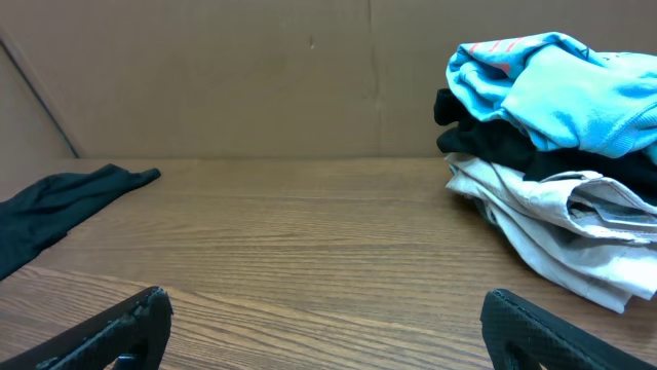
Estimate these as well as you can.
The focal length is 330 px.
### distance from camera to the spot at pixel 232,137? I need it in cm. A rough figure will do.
72

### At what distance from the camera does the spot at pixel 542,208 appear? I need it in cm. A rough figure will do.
28

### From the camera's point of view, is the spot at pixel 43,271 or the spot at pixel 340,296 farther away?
spot at pixel 43,271

